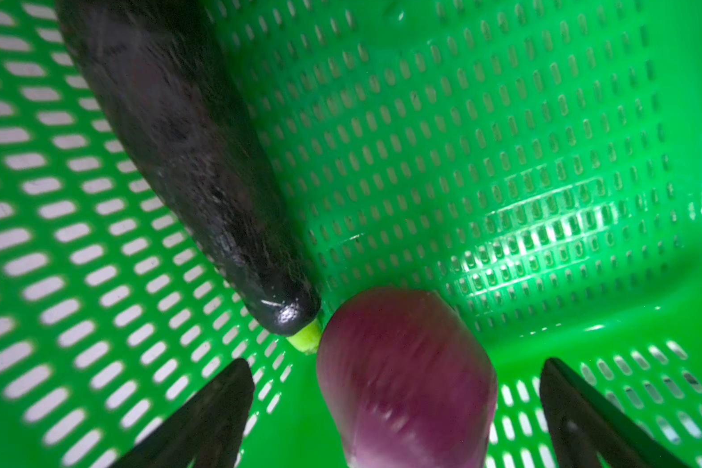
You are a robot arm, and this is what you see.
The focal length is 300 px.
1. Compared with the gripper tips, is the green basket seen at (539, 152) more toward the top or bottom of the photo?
top
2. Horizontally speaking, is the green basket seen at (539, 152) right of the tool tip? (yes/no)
yes
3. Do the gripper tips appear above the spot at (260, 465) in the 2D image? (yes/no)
yes
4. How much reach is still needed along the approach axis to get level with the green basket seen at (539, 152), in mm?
58 millimetres
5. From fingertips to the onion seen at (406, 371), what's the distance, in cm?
0.5 centimetres
